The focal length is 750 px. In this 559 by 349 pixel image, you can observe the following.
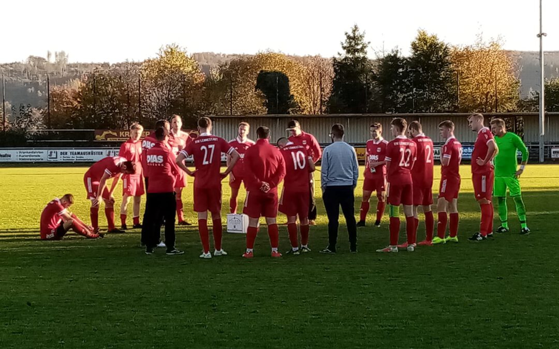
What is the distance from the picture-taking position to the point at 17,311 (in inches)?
289

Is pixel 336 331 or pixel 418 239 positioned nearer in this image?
pixel 336 331

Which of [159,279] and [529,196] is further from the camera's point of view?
[529,196]

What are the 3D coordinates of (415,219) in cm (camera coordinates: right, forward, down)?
(209, 1155, 69)

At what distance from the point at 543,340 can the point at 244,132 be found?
922 cm

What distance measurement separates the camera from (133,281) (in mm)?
8969

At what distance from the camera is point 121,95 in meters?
72.6

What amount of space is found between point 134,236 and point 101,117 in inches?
2262

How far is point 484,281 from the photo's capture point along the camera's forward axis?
8695 millimetres

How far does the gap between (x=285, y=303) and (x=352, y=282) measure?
1.40 meters

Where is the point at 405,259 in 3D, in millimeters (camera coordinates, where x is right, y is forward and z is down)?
(1741, 10406, 1185)

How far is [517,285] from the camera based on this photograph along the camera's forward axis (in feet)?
27.5

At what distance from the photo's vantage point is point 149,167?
1144 cm

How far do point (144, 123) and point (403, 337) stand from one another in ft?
210

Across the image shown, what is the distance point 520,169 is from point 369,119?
1770 inches

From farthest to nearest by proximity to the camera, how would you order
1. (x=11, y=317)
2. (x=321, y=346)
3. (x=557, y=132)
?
1. (x=557, y=132)
2. (x=11, y=317)
3. (x=321, y=346)

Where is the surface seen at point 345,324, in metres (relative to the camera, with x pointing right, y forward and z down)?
(0.59, 6.68, 1.34)

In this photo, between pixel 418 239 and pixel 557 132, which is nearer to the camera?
pixel 418 239

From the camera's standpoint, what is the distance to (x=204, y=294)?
8.08 m

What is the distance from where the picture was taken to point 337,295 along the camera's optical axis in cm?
794

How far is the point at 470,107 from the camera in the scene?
73.5 metres

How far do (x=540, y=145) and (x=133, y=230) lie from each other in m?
40.1

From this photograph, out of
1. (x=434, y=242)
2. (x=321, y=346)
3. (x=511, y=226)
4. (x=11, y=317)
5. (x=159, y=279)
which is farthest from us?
(x=511, y=226)
